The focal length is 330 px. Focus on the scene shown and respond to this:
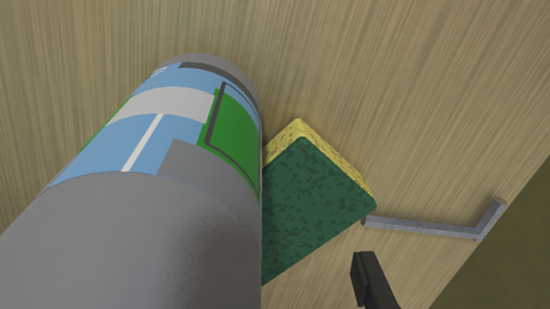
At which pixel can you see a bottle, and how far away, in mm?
(151,203), 59 mm

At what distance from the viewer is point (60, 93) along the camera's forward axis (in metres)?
0.151

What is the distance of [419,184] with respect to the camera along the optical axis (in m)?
0.187

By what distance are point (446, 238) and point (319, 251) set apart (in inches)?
3.25

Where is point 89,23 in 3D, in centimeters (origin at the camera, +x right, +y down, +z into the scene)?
(-7.7, -5.5, 13.6)

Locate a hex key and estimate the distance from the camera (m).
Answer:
[439,227], 0.197 m

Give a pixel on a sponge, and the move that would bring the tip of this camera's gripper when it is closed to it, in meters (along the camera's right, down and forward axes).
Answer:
[306, 197], offset (0.017, -0.029, 0.009)

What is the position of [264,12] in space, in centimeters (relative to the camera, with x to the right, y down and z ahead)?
(-0.4, -5.9, 13.6)

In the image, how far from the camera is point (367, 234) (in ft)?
0.677

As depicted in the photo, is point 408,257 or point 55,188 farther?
point 408,257

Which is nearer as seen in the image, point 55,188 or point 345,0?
point 55,188

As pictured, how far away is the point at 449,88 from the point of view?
156 millimetres

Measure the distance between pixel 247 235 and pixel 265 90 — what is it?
3.71 inches

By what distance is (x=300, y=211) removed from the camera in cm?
16.0

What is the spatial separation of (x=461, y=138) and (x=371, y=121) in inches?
2.00

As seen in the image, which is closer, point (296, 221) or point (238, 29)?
point (238, 29)

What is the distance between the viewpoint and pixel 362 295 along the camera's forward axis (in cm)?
13.2

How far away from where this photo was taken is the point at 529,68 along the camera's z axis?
152 mm

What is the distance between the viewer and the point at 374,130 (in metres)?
0.167

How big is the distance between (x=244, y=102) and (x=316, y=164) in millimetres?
45
